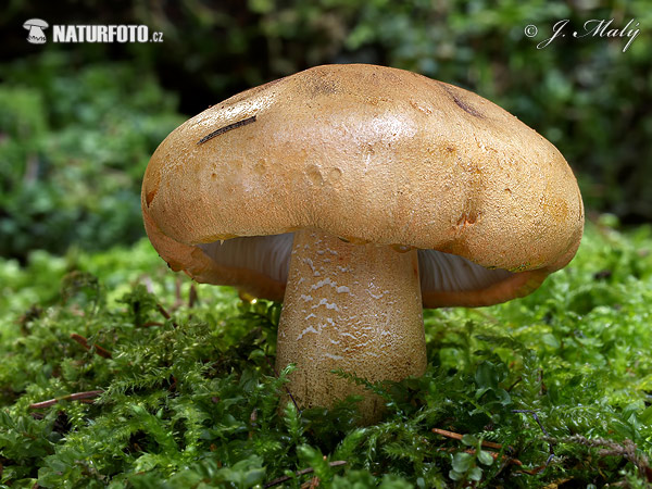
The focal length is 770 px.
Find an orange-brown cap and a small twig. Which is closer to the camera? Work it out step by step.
Orange-brown cap: at (363, 185), depth ≈ 15.0 cm
Small twig: at (67, 399), depth ≈ 18.8 cm
Depths: 15.0 < 18.8
Closer: orange-brown cap
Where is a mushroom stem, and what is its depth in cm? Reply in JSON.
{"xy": [350, 318], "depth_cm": 17.9}
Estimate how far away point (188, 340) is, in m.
0.19
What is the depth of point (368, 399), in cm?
17.8
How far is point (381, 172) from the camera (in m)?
0.15
